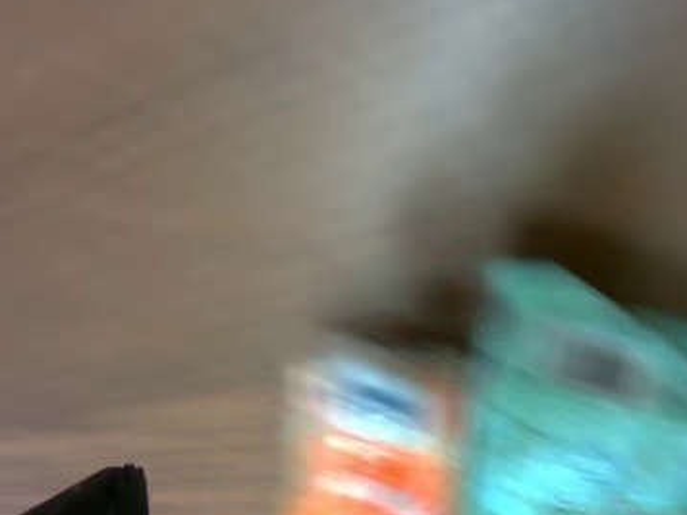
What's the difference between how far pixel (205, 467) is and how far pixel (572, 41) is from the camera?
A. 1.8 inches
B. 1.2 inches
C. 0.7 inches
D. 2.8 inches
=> D
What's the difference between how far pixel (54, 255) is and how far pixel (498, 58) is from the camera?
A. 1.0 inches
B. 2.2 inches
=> B
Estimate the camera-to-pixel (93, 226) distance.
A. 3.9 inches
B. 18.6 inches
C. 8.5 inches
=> C
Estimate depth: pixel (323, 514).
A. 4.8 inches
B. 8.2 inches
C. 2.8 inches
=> B
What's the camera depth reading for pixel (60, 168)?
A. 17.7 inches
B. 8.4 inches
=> B
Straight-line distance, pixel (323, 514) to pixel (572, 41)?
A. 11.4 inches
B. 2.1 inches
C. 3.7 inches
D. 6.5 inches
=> D
